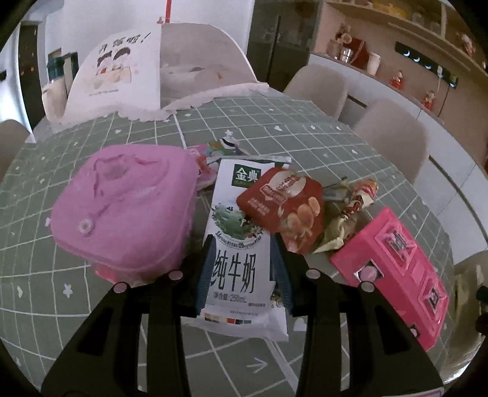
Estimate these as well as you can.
Query: Find the distance between the red snack bag and the camera.
[a] 304 mm
[b] 211 mm
[c] 101 mm
[d] 146 mm
Result: d
Query: What depth does the camera see the pink box at column 383, row 254 at?
[a] 72 mm
[b] 134 mm
Result: b
Query: dist the white packet at column 241, row 307 to the red snack bag at column 283, row 202?
[a] 86 mm
[b] 26 mm
[c] 58 mm
[d] 39 mm
Result: a
Query: Give your best guess for how wide the red snack bag is.
[a] 20 mm
[b] 11 mm
[c] 37 mm
[d] 70 mm
Result: d
